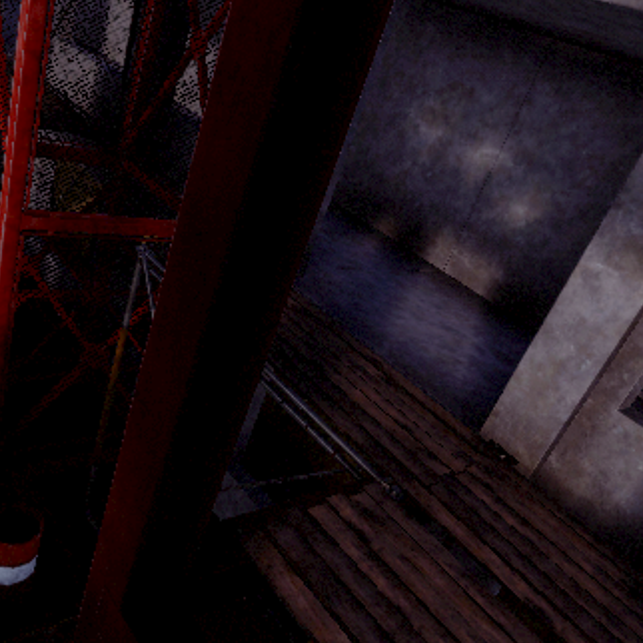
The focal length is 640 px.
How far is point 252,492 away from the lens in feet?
29.2

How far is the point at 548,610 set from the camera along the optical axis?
3.98 m

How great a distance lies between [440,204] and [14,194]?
6968 millimetres

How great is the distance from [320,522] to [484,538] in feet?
4.12

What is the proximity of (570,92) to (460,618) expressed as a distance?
8.23 meters

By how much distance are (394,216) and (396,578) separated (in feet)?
29.1

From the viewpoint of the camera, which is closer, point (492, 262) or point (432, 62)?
point (492, 262)

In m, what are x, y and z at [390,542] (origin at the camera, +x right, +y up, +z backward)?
(0.44, -1.43, -4.02)

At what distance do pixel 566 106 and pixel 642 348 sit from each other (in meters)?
5.67

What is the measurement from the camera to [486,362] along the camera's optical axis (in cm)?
812

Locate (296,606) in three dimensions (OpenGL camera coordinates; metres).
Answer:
(-0.13, -1.53, -3.29)

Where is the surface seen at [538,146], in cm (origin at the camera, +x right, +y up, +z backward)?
(321, 255, -998)

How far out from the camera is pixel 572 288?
212 inches

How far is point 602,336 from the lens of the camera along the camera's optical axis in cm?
521

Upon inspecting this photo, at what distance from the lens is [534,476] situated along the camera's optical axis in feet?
18.8

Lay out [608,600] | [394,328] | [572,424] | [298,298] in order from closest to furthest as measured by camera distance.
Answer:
[608,600] < [572,424] < [298,298] < [394,328]

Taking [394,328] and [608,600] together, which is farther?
[394,328]

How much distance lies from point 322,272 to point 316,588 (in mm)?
5931

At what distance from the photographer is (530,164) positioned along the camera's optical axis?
10.1 m

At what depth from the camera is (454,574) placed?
3.96 m

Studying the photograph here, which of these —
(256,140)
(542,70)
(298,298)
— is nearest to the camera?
(256,140)

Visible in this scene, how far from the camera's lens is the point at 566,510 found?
5131 mm
